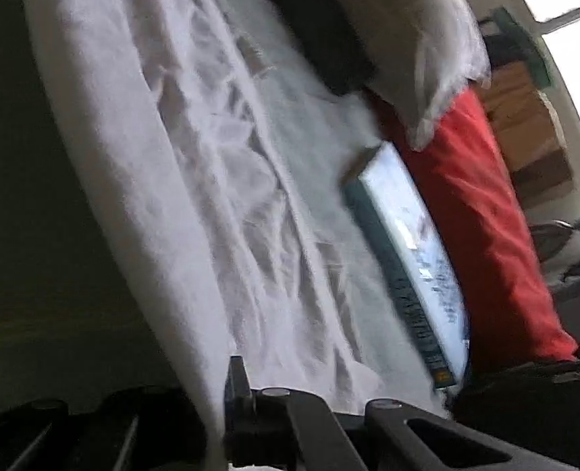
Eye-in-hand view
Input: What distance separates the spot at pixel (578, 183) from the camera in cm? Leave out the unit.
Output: 210.6
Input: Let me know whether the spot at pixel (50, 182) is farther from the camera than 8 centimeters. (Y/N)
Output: Y
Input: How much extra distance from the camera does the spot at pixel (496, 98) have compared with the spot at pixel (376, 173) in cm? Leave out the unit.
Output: 115.8
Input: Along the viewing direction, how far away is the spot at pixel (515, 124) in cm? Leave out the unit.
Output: 166.9
